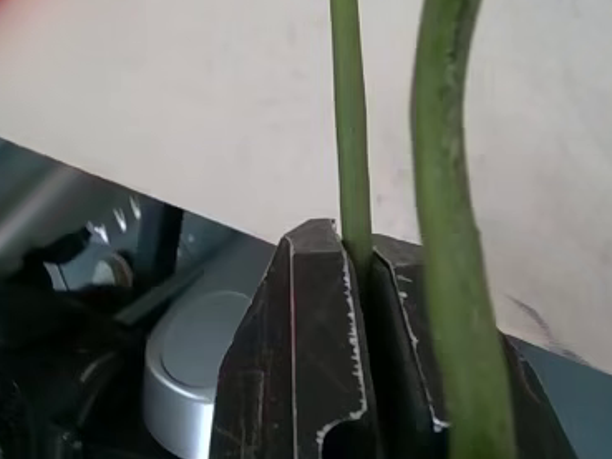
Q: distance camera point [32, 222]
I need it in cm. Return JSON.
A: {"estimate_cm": 49.3}
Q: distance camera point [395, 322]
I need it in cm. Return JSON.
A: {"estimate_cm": 6.6}
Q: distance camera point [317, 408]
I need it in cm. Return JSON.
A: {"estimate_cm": 5.9}
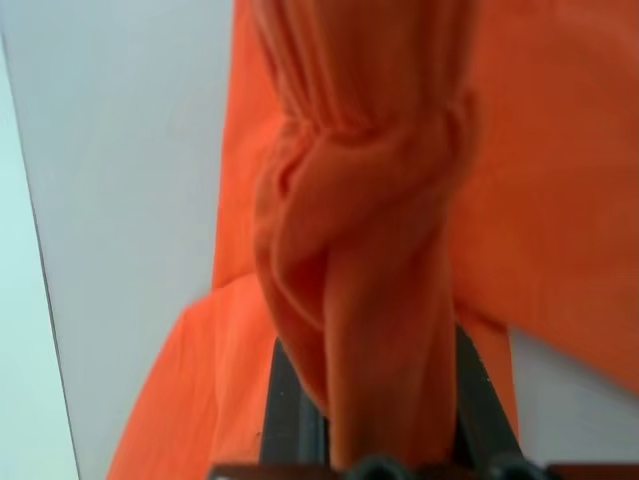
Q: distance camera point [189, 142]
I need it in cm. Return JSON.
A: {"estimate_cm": 22.9}
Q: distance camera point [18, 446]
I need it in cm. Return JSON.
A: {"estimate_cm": 22.7}
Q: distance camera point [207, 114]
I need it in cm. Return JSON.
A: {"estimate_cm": 22.8}
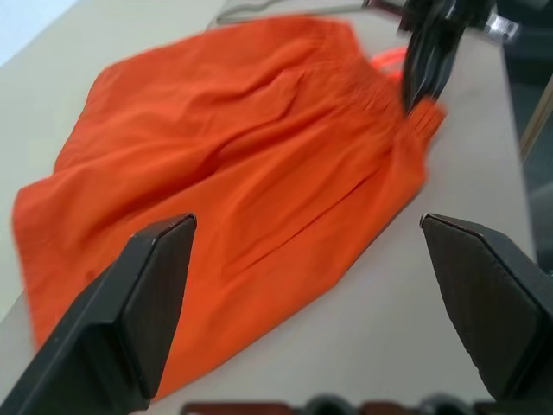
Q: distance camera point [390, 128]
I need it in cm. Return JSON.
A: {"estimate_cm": 27.8}
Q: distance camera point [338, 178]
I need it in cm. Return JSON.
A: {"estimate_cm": 26.3}
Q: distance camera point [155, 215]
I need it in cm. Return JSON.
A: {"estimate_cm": 28.0}
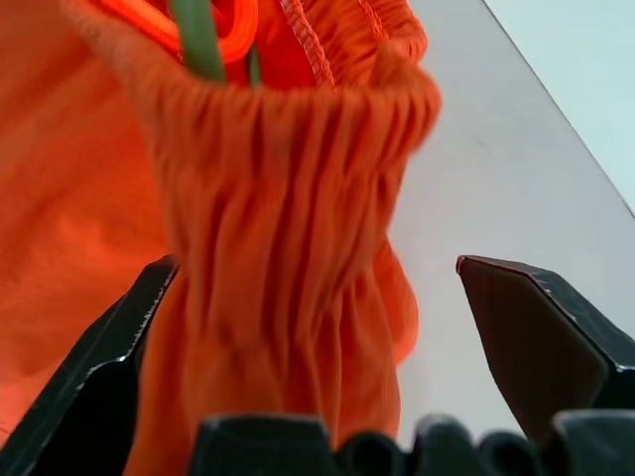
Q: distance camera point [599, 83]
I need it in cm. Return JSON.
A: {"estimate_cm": 31.9}
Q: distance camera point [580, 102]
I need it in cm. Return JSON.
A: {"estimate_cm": 30.9}
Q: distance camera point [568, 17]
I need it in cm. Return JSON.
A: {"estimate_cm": 32.3}
